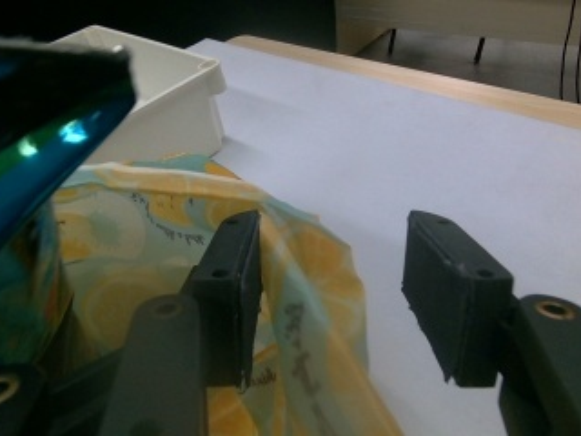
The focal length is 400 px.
[INFO] depth to the surface at <398, 251> (m): 0.255
[INFO] the surface at <560, 128> distance from viewpoint (m): 0.299
[INFO] foreground pick, the surface at <135, 111> vs the surface at <498, 415>: surface at <498, 415>
